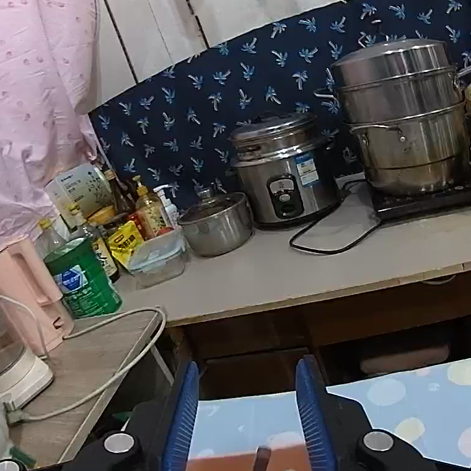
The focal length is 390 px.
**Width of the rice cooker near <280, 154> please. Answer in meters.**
0.219 m

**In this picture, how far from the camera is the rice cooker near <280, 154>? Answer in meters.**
0.859 m

